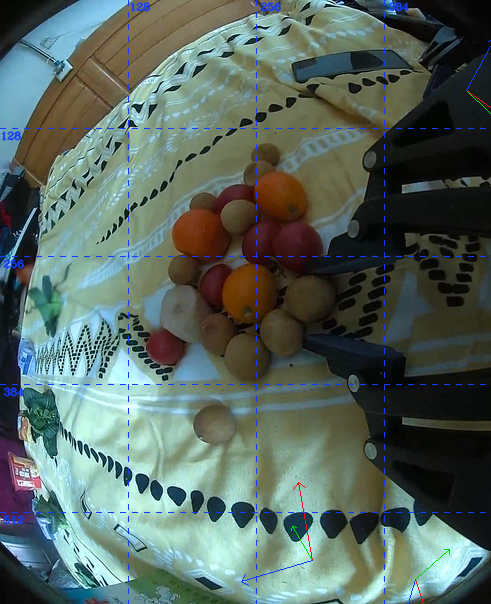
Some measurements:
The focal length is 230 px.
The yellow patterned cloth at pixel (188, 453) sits 13 centimetres from the camera.
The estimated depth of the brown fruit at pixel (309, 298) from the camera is 11 centimetres.
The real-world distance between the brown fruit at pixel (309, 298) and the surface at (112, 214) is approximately 34 centimetres.
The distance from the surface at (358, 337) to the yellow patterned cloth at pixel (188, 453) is 13 centimetres.
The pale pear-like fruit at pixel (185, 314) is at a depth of 14 centimetres.
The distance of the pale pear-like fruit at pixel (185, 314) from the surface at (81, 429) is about 20 centimetres.
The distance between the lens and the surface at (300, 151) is 15 centimetres.
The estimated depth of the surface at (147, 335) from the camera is 16 centimetres.
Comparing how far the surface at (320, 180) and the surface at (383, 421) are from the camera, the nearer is the surface at (383, 421).
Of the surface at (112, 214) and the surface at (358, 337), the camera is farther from the surface at (112, 214).
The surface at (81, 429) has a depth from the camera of 18 centimetres.
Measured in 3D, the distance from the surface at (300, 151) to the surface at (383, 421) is 18 centimetres.
